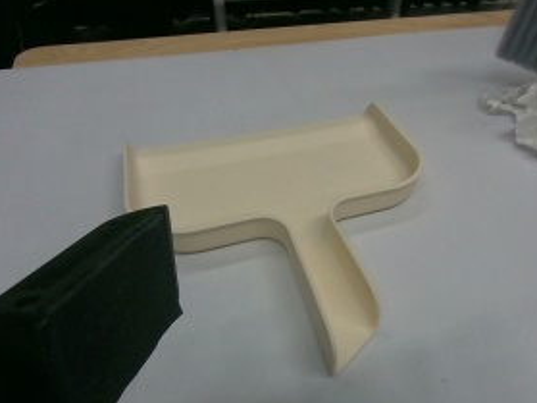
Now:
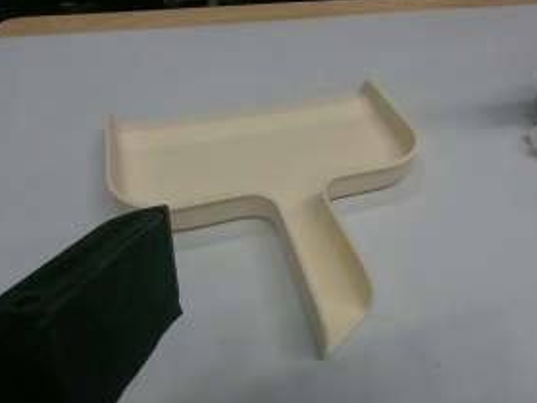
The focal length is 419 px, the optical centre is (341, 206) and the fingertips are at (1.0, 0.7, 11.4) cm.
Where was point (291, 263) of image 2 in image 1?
[300, 282]
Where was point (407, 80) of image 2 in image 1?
[410, 101]
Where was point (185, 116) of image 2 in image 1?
[198, 141]
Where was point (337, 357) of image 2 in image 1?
[346, 374]
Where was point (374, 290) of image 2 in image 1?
[380, 308]
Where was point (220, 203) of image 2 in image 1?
[232, 226]
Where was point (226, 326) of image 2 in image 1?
[238, 344]
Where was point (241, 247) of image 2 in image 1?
[252, 268]
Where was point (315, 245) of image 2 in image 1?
[323, 265]
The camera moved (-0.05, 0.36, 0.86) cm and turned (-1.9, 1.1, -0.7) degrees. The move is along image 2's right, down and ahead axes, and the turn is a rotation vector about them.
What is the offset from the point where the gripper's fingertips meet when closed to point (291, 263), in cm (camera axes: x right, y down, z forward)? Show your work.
In image 1: (300, 282)
Lens distortion: small
Corrected for the turn = (300, 282) rotated by (1.9, -1.1, 0.7) degrees = (291, 267)
Parallax in y = 267 - 263 = 4 px, too small to triangulate
Depth by eye ≈ 19.7 cm
Right of the camera = (x - centre x) * depth / focal length = (291 - 341) * 19.7 / 419 = -2.4 cm
Down from the camera = (y - centre y) * depth / focal length = (263 - 206) * 19.7 / 419 = 2.7 cm
From the fingertips = (right, down, depth) - fingertips = (-2.4, 2.7, 19.7) - (1.0, 0.7, 11.4) = (-3.4, 2.0, 8.3) cm
Between the fingers? no
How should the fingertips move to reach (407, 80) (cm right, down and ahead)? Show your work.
In image 1: (410, 101)
Lens distortion: small
Corrected for the turn = (410, 101) rotated by (1.9, -1.1, 0.7) degrees = (404, 87)
Parallax in y = 87 - 80 = 7 px, too small to triangulate
Depth by eye ≈ 34.4 cm
Right of the camera = (x - centre x) * depth / focal length = (407 - 341) * 34.4 / 419 = 5.4 cm
Down from the camera = (y - centre y) * depth / focal length = (80 - 206) * 34.4 / 419 = -10.3 cm
From the fingertips = (right, down, depth) - fingertips = (5.4, -10.3, 34.4) - (1.0, 0.7, 11.4) = (4.4, -11.0, 23.0) cm
Between the fingers? no
